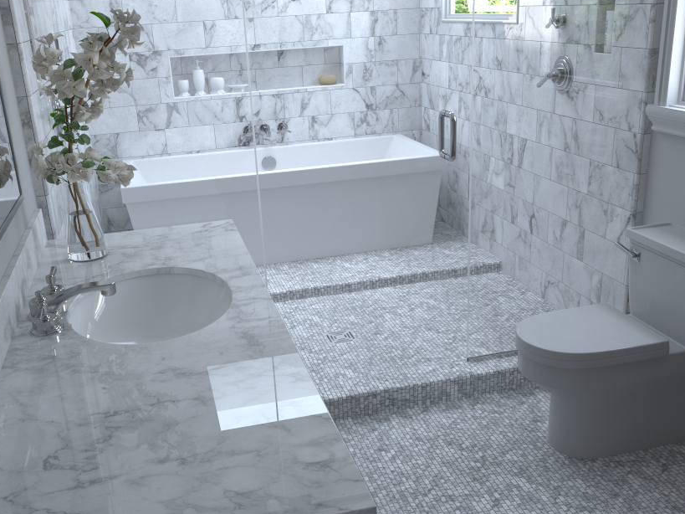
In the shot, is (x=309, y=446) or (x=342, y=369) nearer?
(x=309, y=446)

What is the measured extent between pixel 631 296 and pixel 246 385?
73.8 inches

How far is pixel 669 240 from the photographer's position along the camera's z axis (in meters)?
2.64

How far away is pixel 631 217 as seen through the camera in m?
3.13

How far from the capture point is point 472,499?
2.45 metres

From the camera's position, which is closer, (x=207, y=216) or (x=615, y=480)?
(x=615, y=480)

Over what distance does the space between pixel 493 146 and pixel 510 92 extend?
437 mm

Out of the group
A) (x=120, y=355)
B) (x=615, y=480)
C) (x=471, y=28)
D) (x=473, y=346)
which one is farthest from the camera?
(x=471, y=28)

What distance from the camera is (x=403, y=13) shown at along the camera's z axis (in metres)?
6.84

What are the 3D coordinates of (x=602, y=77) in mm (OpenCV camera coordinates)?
(1917, -1321, 5576)

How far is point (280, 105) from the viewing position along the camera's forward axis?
6.48 metres

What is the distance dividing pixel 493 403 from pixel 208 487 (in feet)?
6.84

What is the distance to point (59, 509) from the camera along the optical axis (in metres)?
1.09

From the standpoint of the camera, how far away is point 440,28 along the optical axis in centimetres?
664

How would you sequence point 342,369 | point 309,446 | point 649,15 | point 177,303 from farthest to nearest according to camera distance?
point 342,369, point 649,15, point 177,303, point 309,446

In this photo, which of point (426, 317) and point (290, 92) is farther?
point (290, 92)

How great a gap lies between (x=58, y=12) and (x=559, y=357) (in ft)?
16.9

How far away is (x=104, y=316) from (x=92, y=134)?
4876 mm

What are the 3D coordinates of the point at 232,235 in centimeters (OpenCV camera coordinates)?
(-36, -7, 240)

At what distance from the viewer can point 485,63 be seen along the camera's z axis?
20.2ft

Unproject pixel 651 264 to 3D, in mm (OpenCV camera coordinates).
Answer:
(1101, 26, 2681)

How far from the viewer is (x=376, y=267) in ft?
18.4

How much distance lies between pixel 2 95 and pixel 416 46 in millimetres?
5344
